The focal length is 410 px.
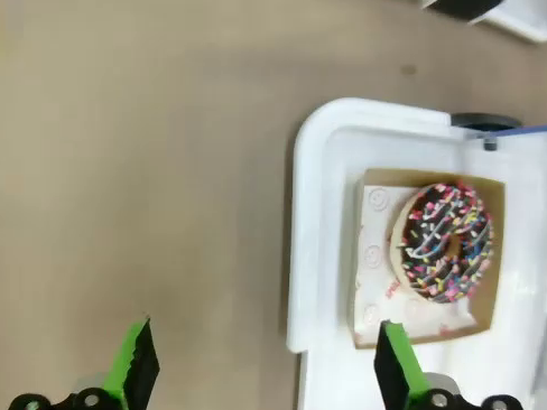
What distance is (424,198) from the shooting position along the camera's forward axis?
11.25 inches

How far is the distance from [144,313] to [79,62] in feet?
0.60

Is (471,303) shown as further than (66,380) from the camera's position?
Yes

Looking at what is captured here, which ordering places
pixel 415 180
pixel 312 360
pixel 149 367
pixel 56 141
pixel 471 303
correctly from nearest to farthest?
pixel 149 367, pixel 56 141, pixel 312 360, pixel 415 180, pixel 471 303

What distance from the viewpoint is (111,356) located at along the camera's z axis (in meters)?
0.26

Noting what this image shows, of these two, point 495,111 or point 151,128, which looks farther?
point 495,111

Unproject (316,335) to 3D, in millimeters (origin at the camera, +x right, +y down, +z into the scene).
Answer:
(31, 92, 274)

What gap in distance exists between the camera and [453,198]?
0.932 ft

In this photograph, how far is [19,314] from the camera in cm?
24.1

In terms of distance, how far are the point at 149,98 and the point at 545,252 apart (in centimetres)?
40.9

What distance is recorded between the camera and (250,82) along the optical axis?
0.930 ft

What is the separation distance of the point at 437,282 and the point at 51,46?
0.33 metres

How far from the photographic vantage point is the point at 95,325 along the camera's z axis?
257mm

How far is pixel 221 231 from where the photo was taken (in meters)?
0.28

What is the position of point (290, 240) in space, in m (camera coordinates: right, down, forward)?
(0.013, 0.026, 0.294)

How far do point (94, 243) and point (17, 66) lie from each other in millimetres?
141

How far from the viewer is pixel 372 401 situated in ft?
1.04
